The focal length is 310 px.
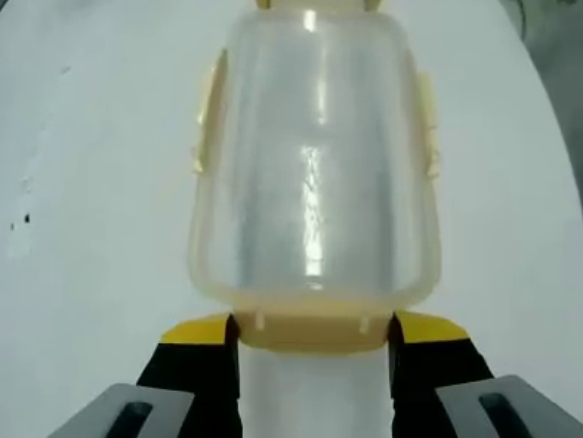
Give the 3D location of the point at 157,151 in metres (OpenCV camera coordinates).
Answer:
(-0.122, -0.057, 0.263)

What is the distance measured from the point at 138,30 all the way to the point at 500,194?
442mm

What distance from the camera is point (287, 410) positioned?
0.203 meters

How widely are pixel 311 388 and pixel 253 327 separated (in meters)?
0.124

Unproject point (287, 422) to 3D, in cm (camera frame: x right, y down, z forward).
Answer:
(-0.5, 15.4, 20.1)

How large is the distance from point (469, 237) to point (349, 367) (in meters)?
0.134

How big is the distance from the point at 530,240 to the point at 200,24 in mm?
405

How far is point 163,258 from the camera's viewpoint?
0.786ft

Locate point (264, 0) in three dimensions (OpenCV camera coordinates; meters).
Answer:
(-0.019, -0.136, 0.163)

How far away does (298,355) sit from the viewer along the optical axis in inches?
8.34

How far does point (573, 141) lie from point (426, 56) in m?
0.191

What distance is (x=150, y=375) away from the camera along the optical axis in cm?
7.1

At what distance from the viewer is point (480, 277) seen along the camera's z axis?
211 millimetres

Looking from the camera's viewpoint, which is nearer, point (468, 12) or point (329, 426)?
point (329, 426)

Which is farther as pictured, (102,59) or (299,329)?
(102,59)

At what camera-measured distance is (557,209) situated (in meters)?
0.213

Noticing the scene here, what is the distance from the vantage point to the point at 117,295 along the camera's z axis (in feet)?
0.772

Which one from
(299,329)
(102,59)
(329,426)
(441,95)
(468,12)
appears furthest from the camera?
(102,59)

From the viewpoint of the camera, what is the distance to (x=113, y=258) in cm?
24.3

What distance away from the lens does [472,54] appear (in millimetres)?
258

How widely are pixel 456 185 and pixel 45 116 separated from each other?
46.9 centimetres

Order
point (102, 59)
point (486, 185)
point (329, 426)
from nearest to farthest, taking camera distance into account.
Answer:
point (329, 426)
point (486, 185)
point (102, 59)

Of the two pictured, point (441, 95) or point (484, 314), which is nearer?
point (484, 314)
